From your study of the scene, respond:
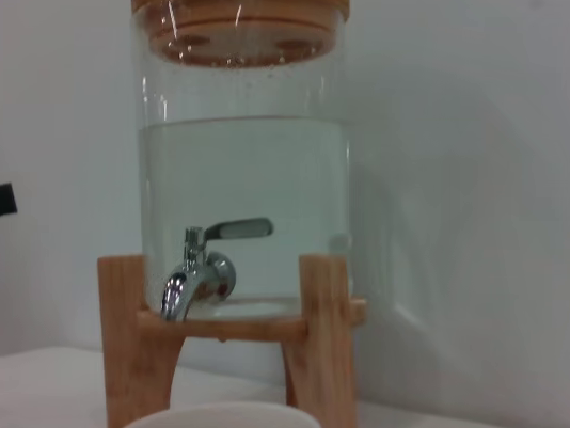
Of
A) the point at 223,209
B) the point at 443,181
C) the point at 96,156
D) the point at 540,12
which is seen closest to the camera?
the point at 223,209

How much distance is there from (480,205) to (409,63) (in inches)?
5.03

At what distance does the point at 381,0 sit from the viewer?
0.536 m

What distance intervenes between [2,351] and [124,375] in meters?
0.570

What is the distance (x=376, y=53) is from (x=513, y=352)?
0.858 feet

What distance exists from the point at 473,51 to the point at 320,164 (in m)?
0.164

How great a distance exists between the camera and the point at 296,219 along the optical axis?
1.350 ft

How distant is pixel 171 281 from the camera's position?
1.219ft

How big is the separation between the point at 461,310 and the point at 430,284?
0.031 meters

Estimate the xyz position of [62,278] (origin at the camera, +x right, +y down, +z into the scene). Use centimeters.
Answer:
(-29.0, 8.4, 84.6)

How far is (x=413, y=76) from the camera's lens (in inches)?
20.52

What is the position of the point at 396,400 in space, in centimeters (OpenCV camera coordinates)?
(9.5, 16.0, 55.2)

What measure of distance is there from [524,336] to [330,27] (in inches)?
10.42

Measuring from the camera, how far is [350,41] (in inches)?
21.86

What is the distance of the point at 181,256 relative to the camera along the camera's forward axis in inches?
16.06

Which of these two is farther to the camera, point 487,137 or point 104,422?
point 104,422

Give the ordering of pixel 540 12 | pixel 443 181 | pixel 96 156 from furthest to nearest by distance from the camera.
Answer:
pixel 96 156 → pixel 443 181 → pixel 540 12

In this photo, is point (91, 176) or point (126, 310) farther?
point (91, 176)

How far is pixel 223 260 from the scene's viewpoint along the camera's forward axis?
40.0 centimetres

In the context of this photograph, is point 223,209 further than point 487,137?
No

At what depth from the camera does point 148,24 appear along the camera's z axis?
1.394 feet

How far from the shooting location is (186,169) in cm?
41.0

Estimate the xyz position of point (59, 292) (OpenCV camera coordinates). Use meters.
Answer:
(-0.297, 0.104, 0.854)
